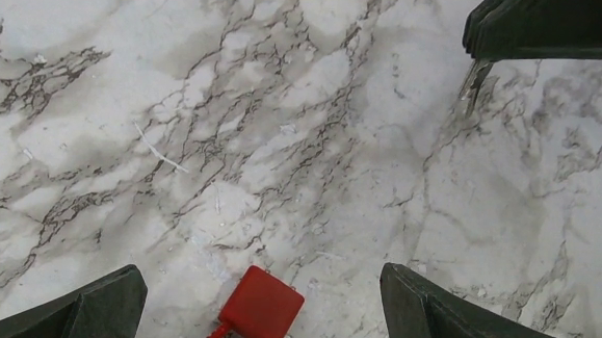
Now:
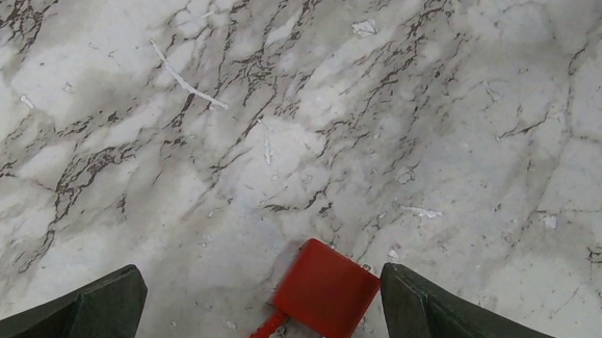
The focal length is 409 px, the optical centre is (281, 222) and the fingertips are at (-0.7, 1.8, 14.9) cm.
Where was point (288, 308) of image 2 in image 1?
[234, 318]
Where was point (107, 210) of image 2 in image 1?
[85, 240]
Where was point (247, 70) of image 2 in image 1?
[204, 147]
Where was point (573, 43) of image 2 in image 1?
[424, 151]
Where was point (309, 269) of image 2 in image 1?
[250, 287]
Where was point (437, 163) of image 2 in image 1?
[341, 222]
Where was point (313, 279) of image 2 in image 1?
[254, 295]
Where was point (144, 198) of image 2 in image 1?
[117, 232]
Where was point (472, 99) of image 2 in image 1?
[362, 180]
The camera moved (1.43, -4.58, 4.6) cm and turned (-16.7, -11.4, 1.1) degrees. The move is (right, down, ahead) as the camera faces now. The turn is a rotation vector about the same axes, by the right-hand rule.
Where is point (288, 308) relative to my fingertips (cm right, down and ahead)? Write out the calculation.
Same point in image 1: (234, 318)
Lens distortion: small
With the camera's turn undone = (234, 318) rotated by (16.7, 11.4, -1.1) degrees = (317, 197)
Disparity in y = 197 - 308 = -111 px
Pixels from centre = 197 - 222 = -25 px
Depth = (focal length * move down - pixels from centre * move ahead) / disparity = (409 * (-4.58) - (-25) * 4.6) / (-111) = (-1873.22 - (-115)) / (-111) = -1758.22 / (-111) = 15.8 cm
Right of the camera = (x - centre x) * depth / focal length = (288 - 281) * 15.8 / 409 = 0.3 cm
Down from the camera = (y - centre y) * depth / focal length = (308 - 222) * 15.8 / 409 = 3.3 cm
Offset = (right, down, depth) - fingertips = (0.3, 3.3, 15.8) - (-0.7, 1.8, 14.9) = (1.0, 1.5, 0.9) cm
Would the fingertips close on that exact spot? maybe
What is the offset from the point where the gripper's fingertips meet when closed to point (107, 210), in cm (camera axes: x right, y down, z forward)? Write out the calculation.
Same point in image 1: (85, 240)
Lens distortion: small
With the camera's turn undone = (85, 240) rotated by (16.7, 11.4, -1.1) degrees = (173, 124)
Disparity in y = 124 - 210 = -86 px
Pixels from centre = 124 - 222 = -98 px
Depth = (focal length * move down - pixels from centre * move ahead) / disparity = (409 * (-4.58) - (-98) * 4.6) / (-86) = (-1873.22 - (-450.8)) / (-86) = -1422.42 / (-86) = 16.5 cm
Right of the camera = (x - centre x) * depth / focal length = (107 - 281) * 16.5 / 409 = -7.0 cm
Down from the camera = (y - centre y) * depth / focal length = (210 - 222) * 16.5 / 409 = -0.5 cm
Offset = (right, down, depth) - fingertips = (-7.0, -0.5, 16.5) - (-0.7, 1.8, 14.9) = (-6.3, -2.3, 1.6) cm
Would the fingertips close on that exact spot? no
